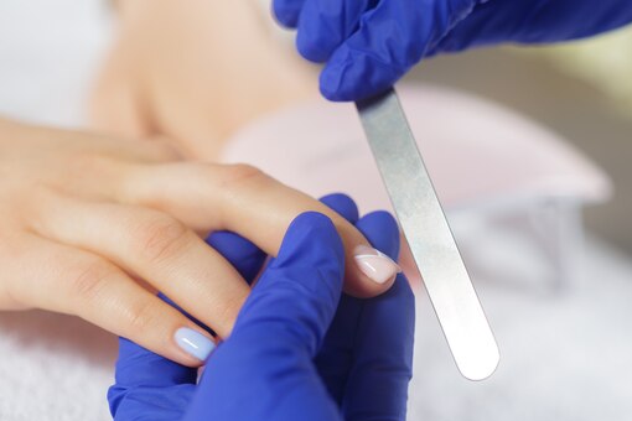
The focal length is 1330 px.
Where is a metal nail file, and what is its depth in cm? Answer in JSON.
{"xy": [428, 237], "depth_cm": 52.9}
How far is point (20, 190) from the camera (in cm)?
58.6
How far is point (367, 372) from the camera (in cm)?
51.9
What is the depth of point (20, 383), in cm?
56.8
